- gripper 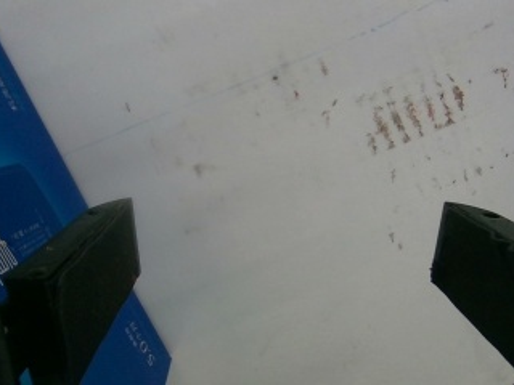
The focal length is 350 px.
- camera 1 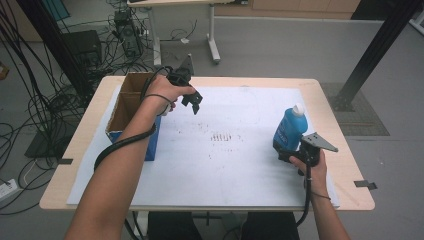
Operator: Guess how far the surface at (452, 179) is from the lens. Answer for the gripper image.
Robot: The range from the camera to the surface at (452, 179) is 0.247 metres.
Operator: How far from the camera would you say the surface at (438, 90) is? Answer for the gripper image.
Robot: The image puts the surface at (438, 90) at a depth of 0.234 metres.
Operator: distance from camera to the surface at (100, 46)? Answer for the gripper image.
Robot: The estimated depth of the surface at (100, 46) from the camera is 0.208 metres.
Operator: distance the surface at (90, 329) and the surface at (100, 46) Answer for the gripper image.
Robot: From the surface at (90, 329) to the surface at (100, 46) it is 0.188 metres.
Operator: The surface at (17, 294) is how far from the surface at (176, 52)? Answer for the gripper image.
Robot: The distance from the surface at (176, 52) to the surface at (17, 294) is 0.186 metres.
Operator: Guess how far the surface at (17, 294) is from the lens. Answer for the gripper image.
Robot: The camera depth at the surface at (17, 294) is 0.059 metres.
